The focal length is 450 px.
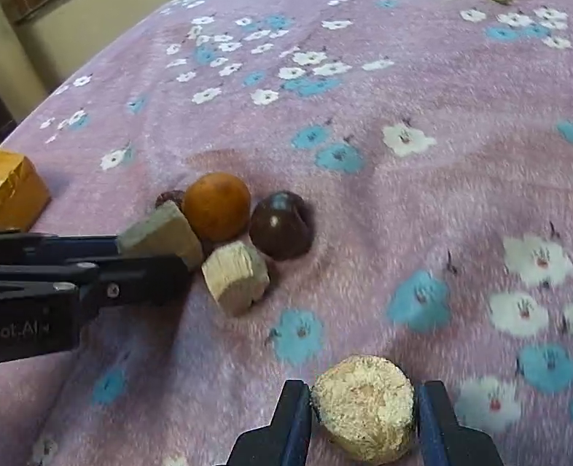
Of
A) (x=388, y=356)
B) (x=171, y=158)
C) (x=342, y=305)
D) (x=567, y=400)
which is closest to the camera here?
(x=567, y=400)

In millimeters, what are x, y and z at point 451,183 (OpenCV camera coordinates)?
(70, -22, 182)

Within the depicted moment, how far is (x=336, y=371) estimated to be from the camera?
4.75 inches

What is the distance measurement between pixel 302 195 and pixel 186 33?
14.08 inches

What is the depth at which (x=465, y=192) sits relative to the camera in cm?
17.6

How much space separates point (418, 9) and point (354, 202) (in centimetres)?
24.5

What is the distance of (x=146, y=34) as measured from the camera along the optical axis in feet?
1.73

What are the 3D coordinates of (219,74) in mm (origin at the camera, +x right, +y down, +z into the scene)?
(-60, -134, 361)

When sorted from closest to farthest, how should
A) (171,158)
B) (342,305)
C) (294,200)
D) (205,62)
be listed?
(342,305), (294,200), (171,158), (205,62)

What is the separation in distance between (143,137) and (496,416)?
0.967 ft

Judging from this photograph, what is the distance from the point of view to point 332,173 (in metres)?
0.21

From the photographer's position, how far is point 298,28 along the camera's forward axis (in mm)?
381

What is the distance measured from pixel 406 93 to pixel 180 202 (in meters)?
0.14

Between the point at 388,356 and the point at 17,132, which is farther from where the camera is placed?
the point at 17,132

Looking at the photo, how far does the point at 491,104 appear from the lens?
21.7 cm

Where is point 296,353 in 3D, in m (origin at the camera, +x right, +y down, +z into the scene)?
(0.003, 0.042, 0.153)

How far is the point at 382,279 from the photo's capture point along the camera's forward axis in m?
0.16

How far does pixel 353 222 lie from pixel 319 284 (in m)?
0.03

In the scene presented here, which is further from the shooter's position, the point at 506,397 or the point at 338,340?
the point at 338,340

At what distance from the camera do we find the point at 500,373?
0.404ft

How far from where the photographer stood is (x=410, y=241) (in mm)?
168

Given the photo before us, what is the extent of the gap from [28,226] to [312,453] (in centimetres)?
27.8

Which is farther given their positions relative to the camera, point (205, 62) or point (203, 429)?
point (205, 62)
